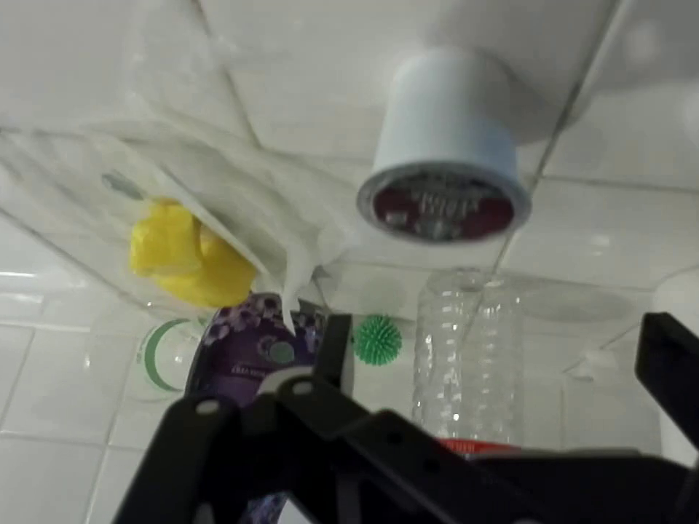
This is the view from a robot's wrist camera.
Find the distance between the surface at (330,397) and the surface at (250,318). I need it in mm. 268 millimeters
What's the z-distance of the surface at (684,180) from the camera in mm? 192 millimeters
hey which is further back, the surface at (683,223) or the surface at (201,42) the surface at (683,223)
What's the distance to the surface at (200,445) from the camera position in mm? 98 millimeters
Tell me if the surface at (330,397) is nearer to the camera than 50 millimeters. no
